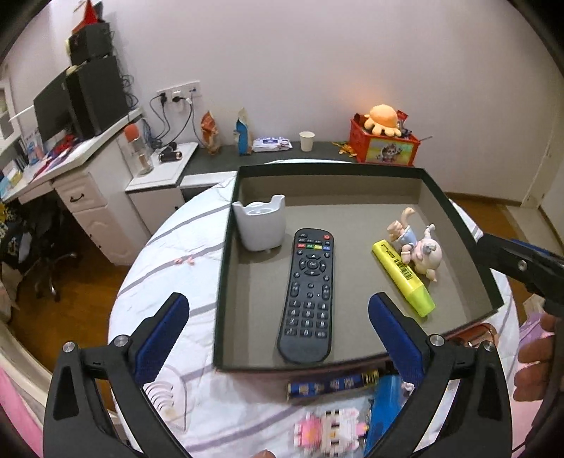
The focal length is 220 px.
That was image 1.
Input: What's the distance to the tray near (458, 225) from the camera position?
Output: 20.3 cm.
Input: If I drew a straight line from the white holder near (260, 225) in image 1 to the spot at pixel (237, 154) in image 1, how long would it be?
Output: 90.5 cm.
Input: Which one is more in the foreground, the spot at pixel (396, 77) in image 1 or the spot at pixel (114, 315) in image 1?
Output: The spot at pixel (114, 315) in image 1.
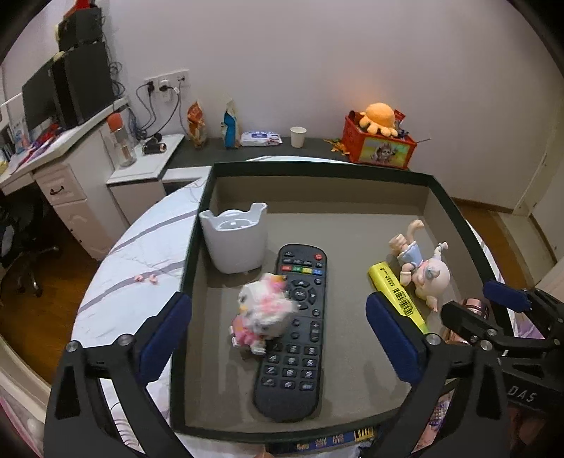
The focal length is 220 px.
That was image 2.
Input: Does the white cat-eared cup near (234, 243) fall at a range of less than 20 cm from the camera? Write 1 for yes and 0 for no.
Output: 1
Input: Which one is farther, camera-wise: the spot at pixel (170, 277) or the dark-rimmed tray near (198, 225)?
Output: The spot at pixel (170, 277).
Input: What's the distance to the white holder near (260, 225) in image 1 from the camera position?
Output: 21.8 cm.
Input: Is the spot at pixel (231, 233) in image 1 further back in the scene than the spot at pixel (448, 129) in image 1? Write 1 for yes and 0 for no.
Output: 0
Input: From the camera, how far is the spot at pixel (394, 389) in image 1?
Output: 11.5 cm.
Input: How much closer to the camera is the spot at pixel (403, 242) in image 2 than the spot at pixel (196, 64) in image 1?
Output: 59.2 cm.
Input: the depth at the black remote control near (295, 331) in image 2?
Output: 14.6 cm.
